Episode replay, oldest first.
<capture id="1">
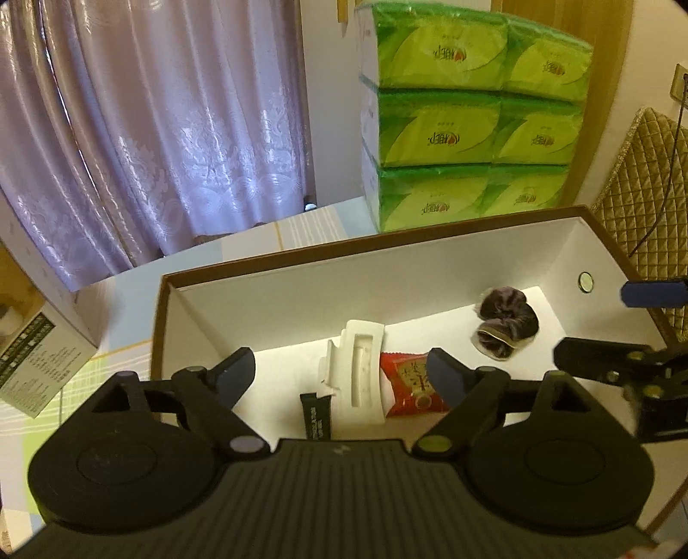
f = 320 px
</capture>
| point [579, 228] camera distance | 9.1 inches |
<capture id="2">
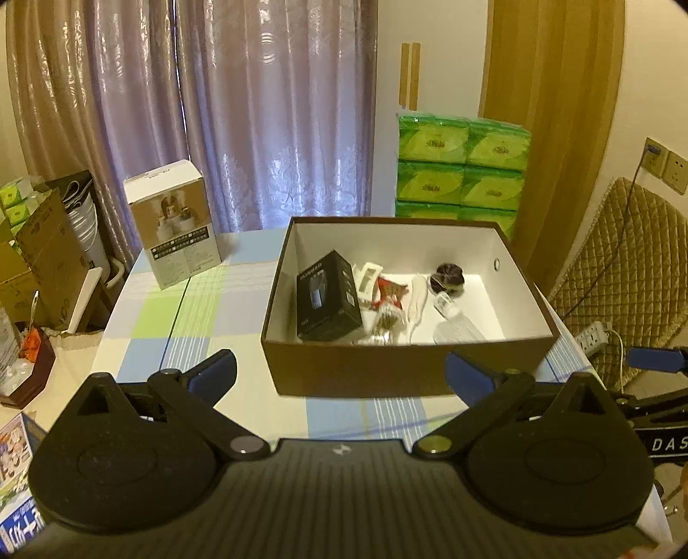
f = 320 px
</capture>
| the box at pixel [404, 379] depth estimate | 13.7 inches |
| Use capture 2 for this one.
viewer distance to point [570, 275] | 33.3 inches |
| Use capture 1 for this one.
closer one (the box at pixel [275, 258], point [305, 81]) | The box at pixel [275, 258] |
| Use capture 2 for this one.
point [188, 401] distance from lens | 2.8 inches |
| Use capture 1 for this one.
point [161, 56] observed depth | 26.3 inches |
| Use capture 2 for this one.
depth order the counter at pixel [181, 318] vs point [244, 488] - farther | The counter at pixel [181, 318] |
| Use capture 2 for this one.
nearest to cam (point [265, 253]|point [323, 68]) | Point [265, 253] |
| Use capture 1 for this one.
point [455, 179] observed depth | 12.8 inches |
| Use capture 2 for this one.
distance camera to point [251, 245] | 24.8 inches |
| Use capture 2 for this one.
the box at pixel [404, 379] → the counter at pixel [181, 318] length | 14.2 inches |
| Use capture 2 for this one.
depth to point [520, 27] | 17.0 inches |
